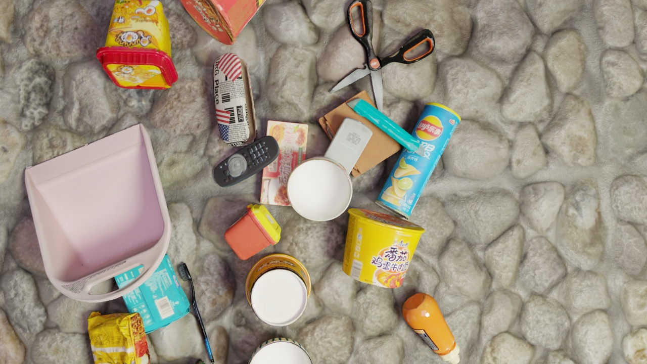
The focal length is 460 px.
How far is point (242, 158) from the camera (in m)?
0.819
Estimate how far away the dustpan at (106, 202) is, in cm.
75.9
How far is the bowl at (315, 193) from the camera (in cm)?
81.3
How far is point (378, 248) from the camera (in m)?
0.762
